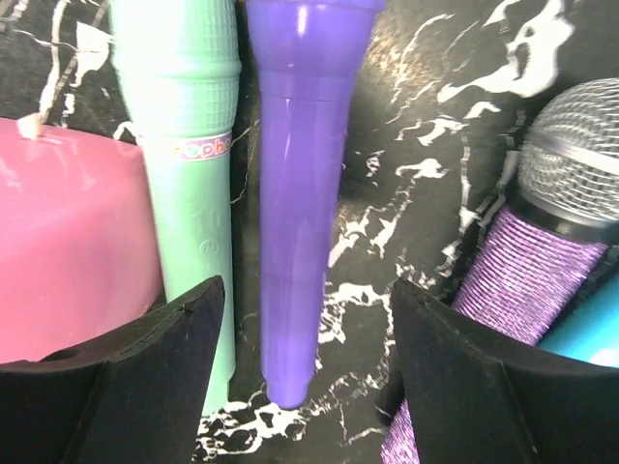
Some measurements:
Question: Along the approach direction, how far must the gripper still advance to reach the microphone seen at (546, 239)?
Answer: 1.8 centimeters

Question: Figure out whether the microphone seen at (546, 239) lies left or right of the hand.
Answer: Right

